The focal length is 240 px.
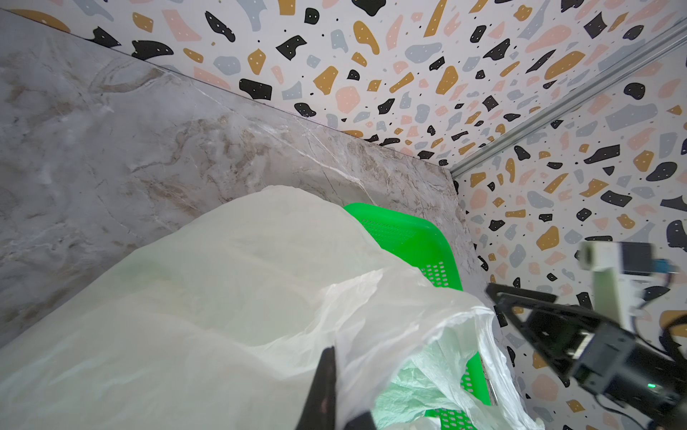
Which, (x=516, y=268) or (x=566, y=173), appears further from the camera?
(x=516, y=268)

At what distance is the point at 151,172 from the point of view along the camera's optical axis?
0.978ft

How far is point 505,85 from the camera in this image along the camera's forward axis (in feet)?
1.743

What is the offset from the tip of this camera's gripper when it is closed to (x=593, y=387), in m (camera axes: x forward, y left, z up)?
(0.132, -0.240, -0.089)

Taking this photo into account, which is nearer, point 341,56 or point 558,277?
point 341,56

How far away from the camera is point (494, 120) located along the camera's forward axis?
0.633 meters

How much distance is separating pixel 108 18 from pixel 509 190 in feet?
2.959

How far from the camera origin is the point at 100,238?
0.826 feet

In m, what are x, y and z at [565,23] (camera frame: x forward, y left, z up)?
(0.423, -0.396, 0.335)

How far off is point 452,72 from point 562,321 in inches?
17.52

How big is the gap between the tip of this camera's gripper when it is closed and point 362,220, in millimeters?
284

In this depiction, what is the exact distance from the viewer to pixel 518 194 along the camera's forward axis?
2.262 feet

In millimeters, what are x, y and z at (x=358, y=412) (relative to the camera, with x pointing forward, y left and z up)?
(67, -5, -48)

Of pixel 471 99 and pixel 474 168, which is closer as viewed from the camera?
pixel 471 99

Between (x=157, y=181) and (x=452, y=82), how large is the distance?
553 mm

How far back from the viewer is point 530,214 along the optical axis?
668mm

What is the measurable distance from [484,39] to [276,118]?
1.292 feet

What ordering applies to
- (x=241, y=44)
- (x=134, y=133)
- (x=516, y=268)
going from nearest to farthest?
1. (x=134, y=133)
2. (x=241, y=44)
3. (x=516, y=268)

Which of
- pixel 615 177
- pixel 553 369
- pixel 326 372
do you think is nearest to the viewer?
pixel 326 372

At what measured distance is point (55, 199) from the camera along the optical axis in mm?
243

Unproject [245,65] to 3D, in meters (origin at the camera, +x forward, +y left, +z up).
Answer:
(0.394, 0.153, 0.248)

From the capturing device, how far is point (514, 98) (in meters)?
0.573

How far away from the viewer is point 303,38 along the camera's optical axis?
1.227 feet

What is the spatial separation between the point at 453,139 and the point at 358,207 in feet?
1.605

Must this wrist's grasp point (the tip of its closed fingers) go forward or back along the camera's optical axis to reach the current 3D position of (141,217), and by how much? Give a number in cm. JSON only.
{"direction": "forward", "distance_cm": 18.4}

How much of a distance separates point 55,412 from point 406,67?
591 millimetres

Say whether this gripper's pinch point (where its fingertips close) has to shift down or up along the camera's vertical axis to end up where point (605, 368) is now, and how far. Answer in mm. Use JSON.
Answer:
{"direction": "down", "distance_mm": 71}
